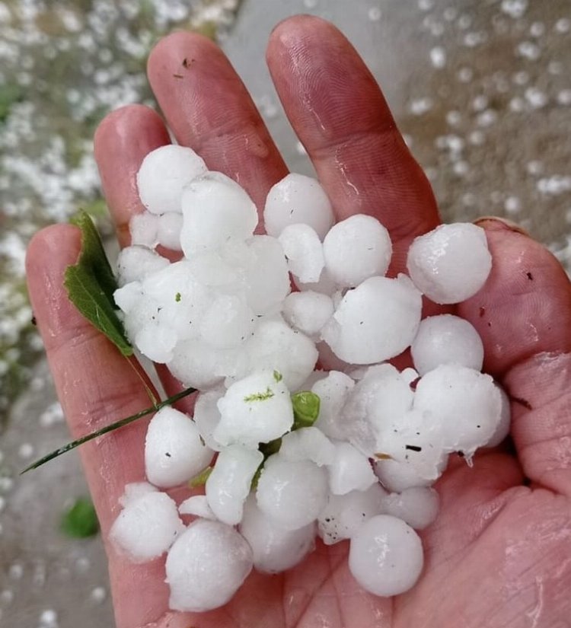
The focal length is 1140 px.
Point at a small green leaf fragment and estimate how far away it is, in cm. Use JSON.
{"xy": [96, 286], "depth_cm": 25.3}
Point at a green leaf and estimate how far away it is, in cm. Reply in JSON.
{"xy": [108, 429], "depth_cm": 24.3}
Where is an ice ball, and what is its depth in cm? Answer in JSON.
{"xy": [374, 320], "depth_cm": 24.0}
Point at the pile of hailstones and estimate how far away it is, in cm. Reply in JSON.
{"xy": [278, 358], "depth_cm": 24.0}
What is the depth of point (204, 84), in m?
0.281
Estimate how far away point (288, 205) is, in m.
0.257
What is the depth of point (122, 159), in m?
0.283
